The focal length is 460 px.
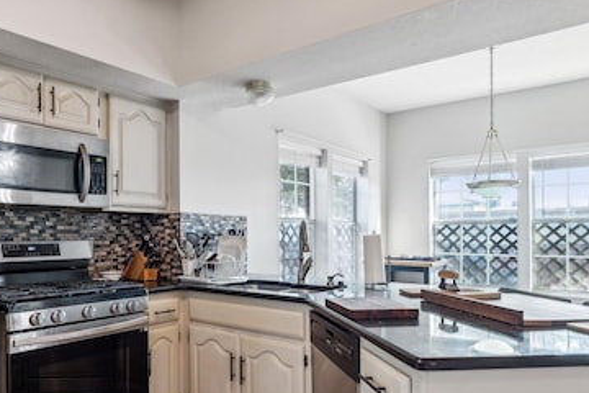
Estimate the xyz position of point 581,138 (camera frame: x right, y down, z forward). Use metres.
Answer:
(2.67, -0.52, 5.10)

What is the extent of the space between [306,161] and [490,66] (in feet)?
5.80

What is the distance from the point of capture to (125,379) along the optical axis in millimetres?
2269

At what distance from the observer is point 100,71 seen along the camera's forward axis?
2537 mm

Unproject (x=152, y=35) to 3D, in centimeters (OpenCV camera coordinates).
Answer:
(-86, -96, 276)

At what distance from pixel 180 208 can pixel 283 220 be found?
1.32 metres

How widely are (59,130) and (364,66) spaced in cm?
176

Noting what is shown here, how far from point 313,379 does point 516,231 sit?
12.9ft

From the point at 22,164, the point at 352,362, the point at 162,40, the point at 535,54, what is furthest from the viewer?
the point at 535,54

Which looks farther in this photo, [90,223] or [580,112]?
[580,112]

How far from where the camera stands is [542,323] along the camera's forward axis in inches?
66.3

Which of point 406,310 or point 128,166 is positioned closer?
point 406,310

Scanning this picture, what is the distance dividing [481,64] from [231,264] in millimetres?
2910

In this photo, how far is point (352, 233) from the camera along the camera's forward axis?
17.8 ft

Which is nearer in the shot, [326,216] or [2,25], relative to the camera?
[2,25]

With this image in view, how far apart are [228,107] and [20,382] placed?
2.41 m

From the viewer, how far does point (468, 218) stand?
572 centimetres

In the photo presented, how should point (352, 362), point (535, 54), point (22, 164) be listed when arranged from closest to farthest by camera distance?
point (352, 362), point (22, 164), point (535, 54)

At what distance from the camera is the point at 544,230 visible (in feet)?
17.5

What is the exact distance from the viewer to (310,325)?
2.27m

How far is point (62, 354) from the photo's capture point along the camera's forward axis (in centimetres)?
195

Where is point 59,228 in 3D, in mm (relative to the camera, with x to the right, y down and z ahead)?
(-1479, 197, 2697)

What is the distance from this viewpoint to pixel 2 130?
2.15m
